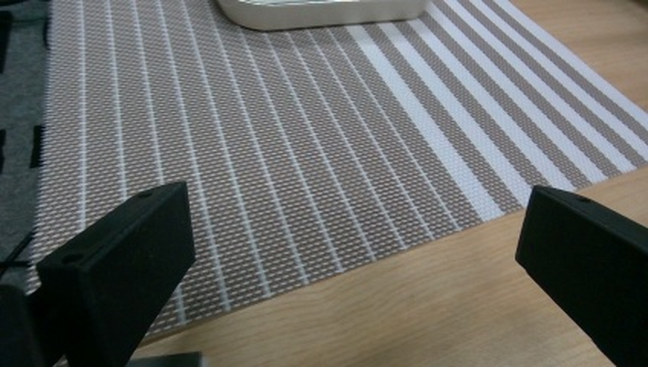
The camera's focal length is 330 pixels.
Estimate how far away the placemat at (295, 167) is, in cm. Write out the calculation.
Real size ≈ 26.7 cm
Edges: (43, 167), (638, 167)
Size in the image = 638 - 43 = 595 px
Depth = focal length × real size / size in the image = 330 × 26.7 / 595 = 14.8 cm
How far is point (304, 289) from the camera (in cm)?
10.8
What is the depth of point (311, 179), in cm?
13.4
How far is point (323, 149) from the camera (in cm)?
14.4
